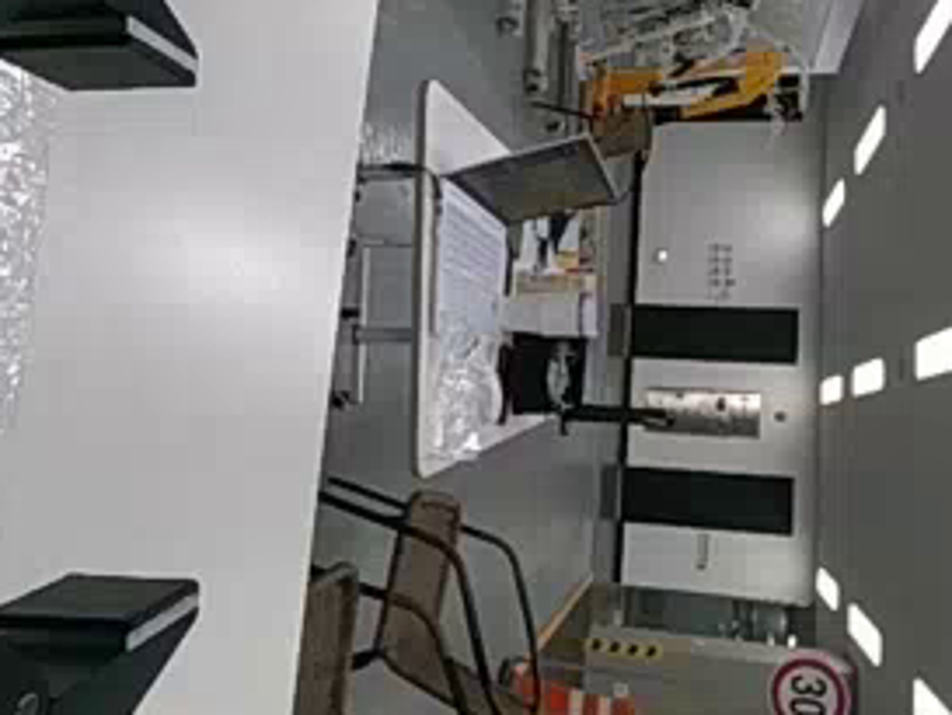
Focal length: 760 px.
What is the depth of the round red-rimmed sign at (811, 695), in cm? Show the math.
True size ≈ 43.2 cm
Opposite edges: (772, 695), (849, 695)
Apparent size = 849 - 772 = 77 px
Distance = focal length × true size / apparent size = 760 × 43.2 / 77 = 426.4 cm
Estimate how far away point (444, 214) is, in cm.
116.1
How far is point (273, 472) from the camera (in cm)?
55.2
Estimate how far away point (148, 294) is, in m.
0.435
